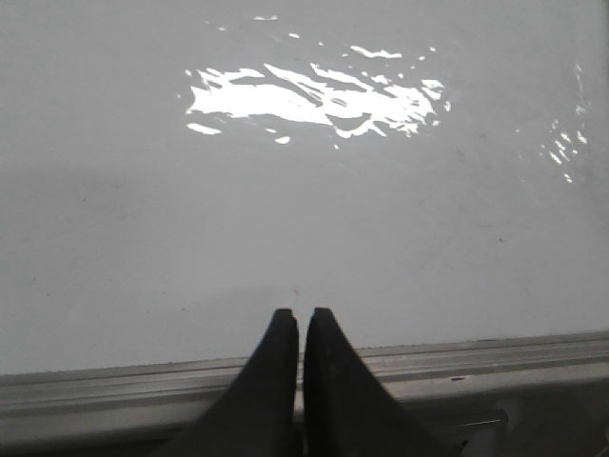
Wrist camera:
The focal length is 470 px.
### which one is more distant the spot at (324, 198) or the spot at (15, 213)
It's the spot at (324, 198).

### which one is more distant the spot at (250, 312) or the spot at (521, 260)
It's the spot at (521, 260).

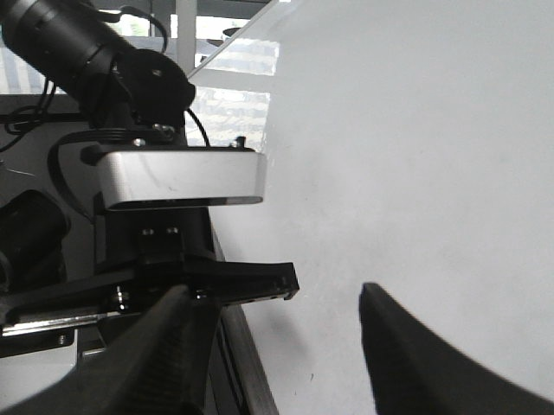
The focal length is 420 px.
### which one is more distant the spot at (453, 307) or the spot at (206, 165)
It's the spot at (453, 307).

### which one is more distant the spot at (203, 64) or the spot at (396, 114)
It's the spot at (203, 64).

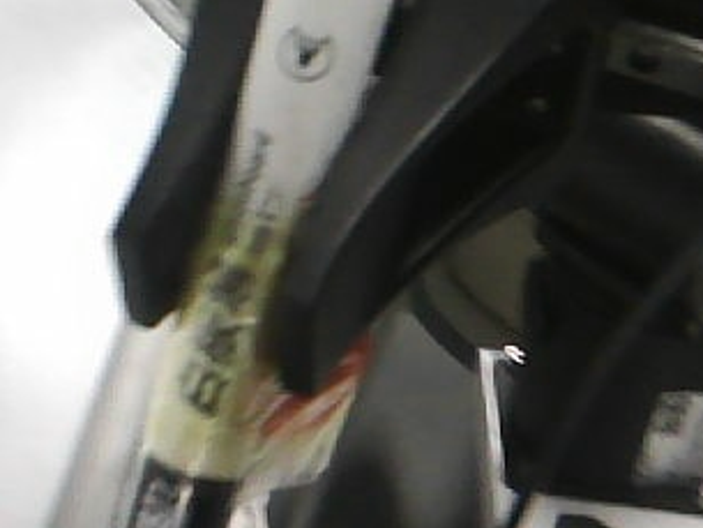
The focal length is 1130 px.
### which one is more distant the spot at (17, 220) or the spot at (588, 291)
It's the spot at (588, 291).

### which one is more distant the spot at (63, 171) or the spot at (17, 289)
It's the spot at (63, 171).

